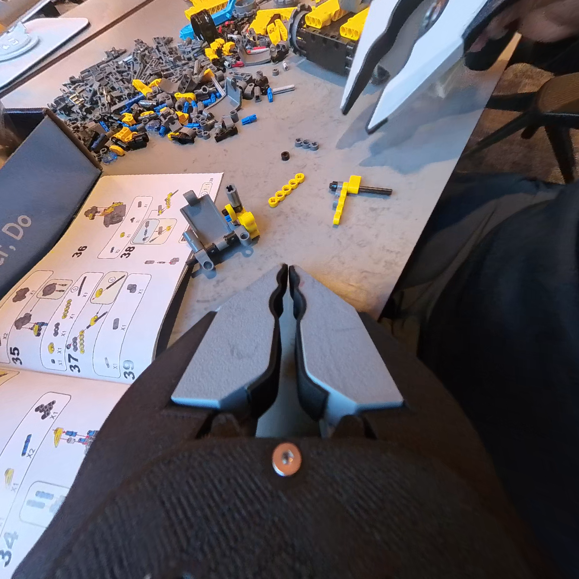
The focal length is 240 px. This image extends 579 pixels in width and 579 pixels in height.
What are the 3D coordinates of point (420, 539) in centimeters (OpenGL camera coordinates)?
(2.2, -4.1, -4.0)

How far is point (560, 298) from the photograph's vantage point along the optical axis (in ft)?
0.453

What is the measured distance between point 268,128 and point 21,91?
1.307ft

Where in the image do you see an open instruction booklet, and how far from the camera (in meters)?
[78, 282], 0.174 meters

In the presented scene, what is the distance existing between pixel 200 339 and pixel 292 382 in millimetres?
75

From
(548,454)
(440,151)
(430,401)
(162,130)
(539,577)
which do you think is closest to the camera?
(539,577)

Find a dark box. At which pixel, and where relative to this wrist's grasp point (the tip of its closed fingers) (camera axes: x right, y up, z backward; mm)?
(40, 194), offset (-197, 61, -41)

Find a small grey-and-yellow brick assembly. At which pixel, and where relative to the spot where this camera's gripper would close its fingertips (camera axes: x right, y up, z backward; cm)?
[219, 225], offset (-5.3, 3.4, -3.4)

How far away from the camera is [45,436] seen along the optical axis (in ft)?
0.416

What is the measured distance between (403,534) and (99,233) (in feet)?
0.848

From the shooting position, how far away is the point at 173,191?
0.219 metres

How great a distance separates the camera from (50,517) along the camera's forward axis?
113 millimetres

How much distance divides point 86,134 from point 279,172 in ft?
0.744

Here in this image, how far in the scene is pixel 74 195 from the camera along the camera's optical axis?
219mm

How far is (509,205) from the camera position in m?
0.270

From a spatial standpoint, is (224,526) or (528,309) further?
(528,309)

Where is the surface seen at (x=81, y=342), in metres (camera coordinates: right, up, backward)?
(-0.130, -0.033, -0.151)

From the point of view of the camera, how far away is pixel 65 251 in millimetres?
196

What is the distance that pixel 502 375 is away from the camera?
15.7 cm

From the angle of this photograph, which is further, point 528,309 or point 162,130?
point 162,130
